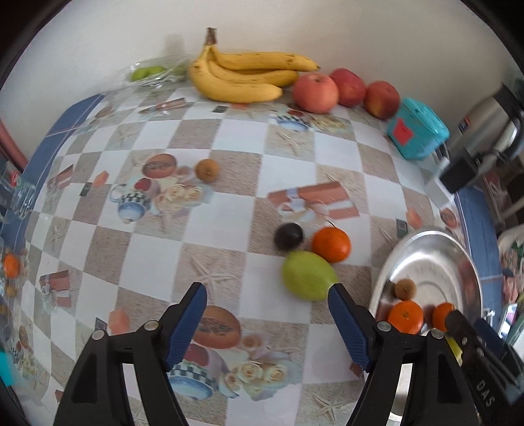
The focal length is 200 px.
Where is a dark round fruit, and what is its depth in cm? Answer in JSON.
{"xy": [288, 235], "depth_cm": 17.6}
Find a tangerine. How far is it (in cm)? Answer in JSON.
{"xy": [331, 243], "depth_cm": 16.6}
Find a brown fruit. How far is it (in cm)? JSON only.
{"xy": [206, 170], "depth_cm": 20.0}
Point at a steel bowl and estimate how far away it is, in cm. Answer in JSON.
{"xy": [428, 256], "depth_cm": 19.6}
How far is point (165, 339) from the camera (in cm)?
6.3
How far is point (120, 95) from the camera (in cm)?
30.3
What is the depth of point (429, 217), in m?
0.223
